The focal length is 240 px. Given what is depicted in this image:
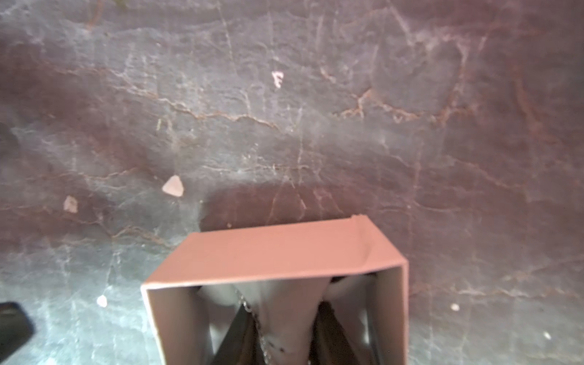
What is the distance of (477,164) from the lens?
0.096 metres

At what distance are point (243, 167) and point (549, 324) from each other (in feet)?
0.455

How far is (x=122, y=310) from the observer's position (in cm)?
11.1

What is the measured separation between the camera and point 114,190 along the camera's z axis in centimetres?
10.2

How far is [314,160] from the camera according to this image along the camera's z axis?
0.098 m

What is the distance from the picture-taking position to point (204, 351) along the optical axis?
95 millimetres

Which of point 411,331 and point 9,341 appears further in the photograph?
point 411,331

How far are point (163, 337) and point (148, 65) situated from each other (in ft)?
0.297

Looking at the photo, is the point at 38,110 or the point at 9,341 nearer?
the point at 9,341

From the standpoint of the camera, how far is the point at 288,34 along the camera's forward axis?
90 millimetres

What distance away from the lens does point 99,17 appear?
9.0cm

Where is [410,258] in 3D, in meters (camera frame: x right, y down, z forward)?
(0.048, 0.029, 0.104)

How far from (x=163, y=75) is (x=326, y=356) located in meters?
0.108

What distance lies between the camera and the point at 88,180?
0.101 m

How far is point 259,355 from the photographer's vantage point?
0.272 feet

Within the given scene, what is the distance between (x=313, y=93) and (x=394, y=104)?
3.1 cm

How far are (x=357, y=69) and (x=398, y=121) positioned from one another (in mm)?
24

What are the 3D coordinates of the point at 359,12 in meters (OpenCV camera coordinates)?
(0.025, -0.058, 0.088)

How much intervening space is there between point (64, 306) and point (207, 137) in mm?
103

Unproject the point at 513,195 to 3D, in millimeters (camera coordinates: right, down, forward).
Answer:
(85, 5, 98)
